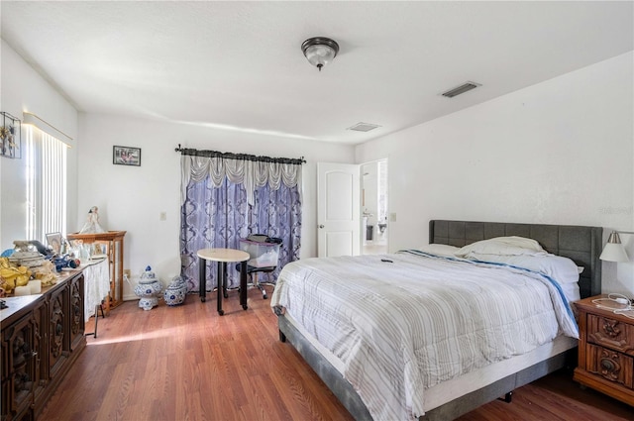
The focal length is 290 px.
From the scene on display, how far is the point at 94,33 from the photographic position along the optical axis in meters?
1.98

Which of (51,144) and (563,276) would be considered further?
(51,144)

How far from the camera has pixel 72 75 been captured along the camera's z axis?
2.66 metres

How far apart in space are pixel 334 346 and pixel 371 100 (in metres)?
2.56

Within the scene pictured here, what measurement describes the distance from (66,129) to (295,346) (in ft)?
11.5

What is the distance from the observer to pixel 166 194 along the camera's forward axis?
414 centimetres

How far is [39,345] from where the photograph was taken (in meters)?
1.74

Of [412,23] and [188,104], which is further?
[188,104]

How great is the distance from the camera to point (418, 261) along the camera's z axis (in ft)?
9.31

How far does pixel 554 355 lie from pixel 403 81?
252 cm

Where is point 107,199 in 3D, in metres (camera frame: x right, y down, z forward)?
(-2.78, -0.14, 3.84)

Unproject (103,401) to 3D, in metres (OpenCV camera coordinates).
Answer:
(-1.40, 1.25, 1.90)

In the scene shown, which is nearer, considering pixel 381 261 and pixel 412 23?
pixel 412 23

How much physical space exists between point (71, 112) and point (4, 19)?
187cm

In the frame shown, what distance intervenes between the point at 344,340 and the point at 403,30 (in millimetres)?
2022

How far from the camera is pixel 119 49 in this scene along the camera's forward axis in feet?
7.16

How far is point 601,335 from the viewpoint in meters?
1.96

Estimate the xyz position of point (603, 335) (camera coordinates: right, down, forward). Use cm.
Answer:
(194, 84, 195)

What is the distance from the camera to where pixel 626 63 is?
2246 millimetres

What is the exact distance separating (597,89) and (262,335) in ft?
12.2

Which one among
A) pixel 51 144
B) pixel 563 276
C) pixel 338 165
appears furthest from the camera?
pixel 338 165

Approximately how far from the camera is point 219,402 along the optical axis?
190 cm

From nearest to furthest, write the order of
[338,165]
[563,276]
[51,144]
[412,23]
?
1. [412,23]
2. [563,276]
3. [51,144]
4. [338,165]
